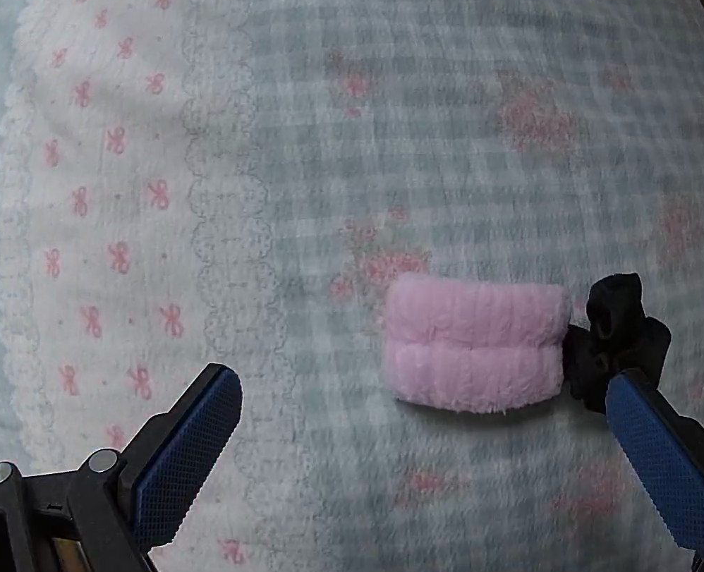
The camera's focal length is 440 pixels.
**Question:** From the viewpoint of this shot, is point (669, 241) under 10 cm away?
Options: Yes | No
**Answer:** No

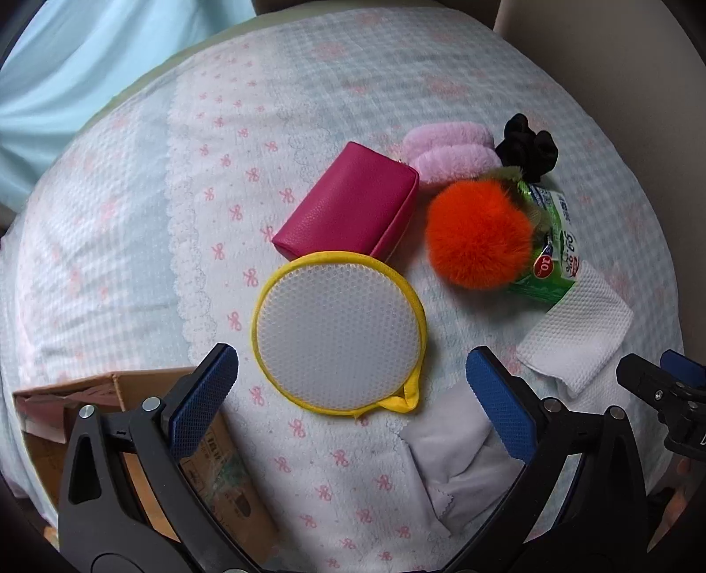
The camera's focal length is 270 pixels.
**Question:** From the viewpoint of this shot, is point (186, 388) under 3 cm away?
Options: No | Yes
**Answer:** No

